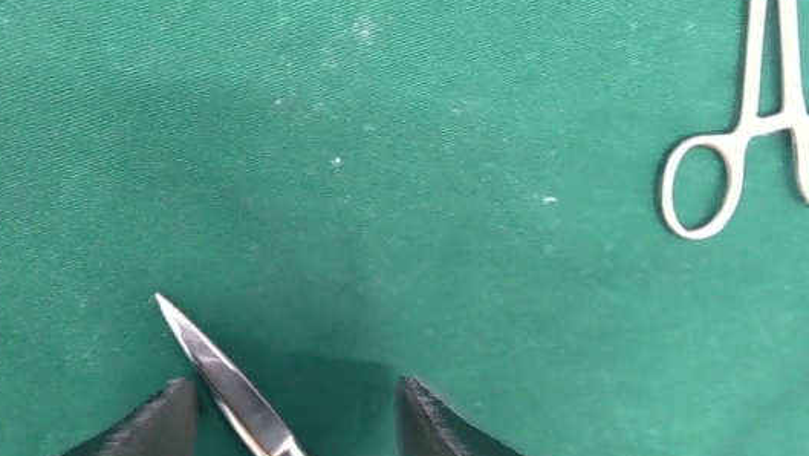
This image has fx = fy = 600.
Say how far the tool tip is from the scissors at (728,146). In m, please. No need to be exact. 0.14 m
